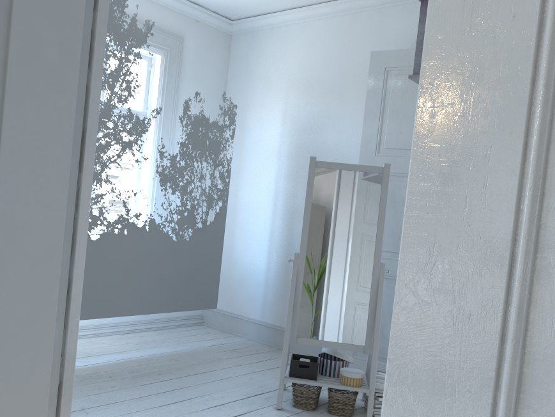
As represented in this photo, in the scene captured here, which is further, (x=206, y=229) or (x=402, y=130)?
(x=206, y=229)

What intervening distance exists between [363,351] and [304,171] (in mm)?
1794

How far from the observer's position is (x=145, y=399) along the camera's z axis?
3.15 meters

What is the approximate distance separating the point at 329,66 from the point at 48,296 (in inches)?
135

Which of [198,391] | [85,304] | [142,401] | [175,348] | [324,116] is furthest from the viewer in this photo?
[324,116]

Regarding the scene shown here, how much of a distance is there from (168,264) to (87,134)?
266cm

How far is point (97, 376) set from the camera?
3457mm

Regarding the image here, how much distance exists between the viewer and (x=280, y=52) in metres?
4.95

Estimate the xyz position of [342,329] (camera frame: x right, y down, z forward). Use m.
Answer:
(0.39, 0.72, 3.37)

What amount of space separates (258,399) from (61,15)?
2.48 m

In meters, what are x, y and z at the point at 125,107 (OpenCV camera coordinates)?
(-1.25, -0.82, 4.64)

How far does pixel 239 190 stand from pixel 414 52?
196 centimetres

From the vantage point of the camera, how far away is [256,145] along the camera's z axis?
505cm

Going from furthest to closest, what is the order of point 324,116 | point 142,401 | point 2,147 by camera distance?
1. point 324,116
2. point 142,401
3. point 2,147

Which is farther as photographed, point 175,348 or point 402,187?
point 175,348

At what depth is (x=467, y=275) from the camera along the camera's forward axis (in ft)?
1.97

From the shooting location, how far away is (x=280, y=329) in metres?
4.70

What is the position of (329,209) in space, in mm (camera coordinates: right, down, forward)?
(314, 7, 3455)

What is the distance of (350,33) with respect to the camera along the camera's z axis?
4.49 metres

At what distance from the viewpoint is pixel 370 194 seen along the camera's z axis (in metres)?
3.45

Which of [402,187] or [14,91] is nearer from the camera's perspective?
[14,91]

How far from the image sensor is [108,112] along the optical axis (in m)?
3.81

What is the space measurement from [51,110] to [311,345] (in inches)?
87.5
